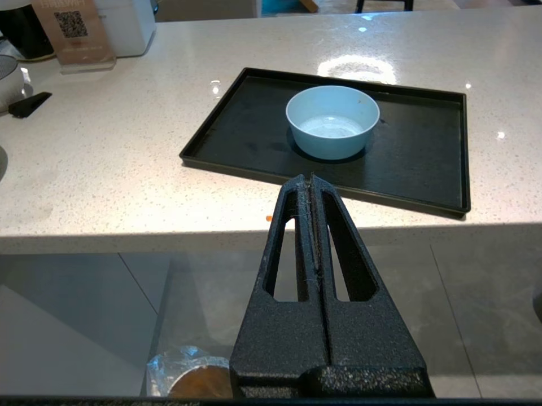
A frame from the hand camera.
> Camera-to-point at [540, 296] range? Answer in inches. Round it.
44in
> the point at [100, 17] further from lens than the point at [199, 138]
yes
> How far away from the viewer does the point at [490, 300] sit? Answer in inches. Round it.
46in
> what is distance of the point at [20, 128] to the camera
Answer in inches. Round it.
22in
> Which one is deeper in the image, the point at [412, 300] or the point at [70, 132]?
the point at [412, 300]
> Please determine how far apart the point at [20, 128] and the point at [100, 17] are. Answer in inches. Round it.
9in
